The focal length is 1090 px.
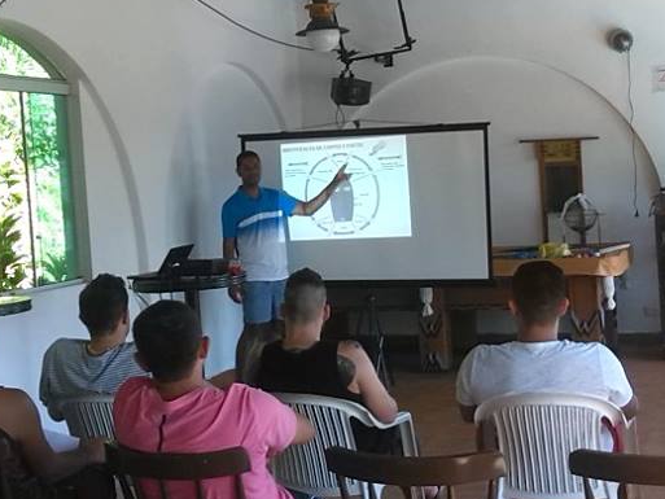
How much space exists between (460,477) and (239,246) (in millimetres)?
4486

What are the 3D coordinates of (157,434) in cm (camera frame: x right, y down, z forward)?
(-44, 47, 276)

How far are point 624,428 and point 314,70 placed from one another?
6258mm

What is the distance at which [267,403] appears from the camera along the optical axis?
2782 mm

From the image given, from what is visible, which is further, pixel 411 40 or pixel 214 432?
pixel 411 40

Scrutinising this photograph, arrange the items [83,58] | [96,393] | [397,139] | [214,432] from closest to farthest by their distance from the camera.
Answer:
1. [214,432]
2. [96,393]
3. [83,58]
4. [397,139]

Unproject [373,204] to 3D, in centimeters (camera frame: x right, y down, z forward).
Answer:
(28, -31, 747)

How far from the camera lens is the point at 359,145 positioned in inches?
295

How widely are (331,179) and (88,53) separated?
205cm

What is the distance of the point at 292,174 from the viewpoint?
7624 millimetres

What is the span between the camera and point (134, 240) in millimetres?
6616

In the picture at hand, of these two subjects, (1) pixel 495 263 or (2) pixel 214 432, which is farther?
(1) pixel 495 263

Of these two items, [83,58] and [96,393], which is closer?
[96,393]

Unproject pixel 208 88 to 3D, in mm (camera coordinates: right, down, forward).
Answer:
(-878, -1134, 7653)

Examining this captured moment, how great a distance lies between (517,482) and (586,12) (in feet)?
19.1

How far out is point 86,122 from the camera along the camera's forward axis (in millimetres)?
6188

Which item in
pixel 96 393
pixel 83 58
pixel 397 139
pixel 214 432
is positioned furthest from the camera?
pixel 397 139

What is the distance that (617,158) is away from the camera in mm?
8404

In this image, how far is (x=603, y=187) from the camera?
8454 millimetres

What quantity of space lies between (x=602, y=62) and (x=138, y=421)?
6.39 m

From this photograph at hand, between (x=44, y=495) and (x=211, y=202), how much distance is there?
4769mm

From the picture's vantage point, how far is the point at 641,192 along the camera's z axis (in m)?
8.39

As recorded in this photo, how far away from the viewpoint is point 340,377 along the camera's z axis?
10.8 ft
